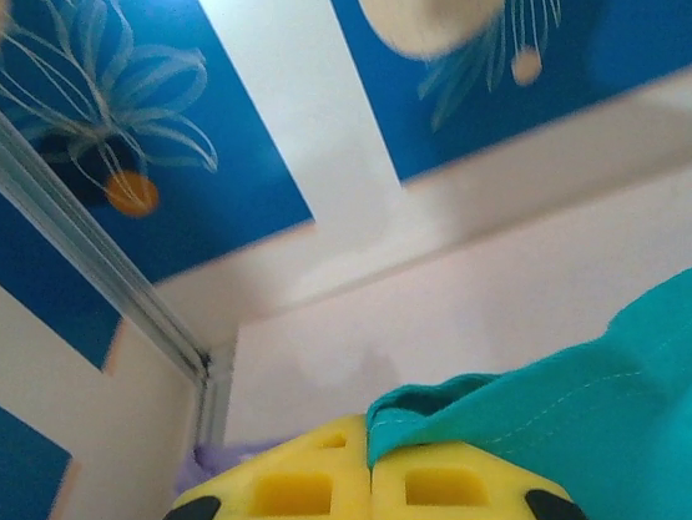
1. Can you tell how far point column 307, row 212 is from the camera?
654 millimeters
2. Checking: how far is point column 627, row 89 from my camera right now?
593 millimeters
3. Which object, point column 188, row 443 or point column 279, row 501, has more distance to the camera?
point column 188, row 443
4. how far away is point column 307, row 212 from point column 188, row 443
350 millimeters
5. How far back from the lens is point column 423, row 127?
599 millimeters
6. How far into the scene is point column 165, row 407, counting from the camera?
671 millimeters
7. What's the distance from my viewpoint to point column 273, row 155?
601 millimeters
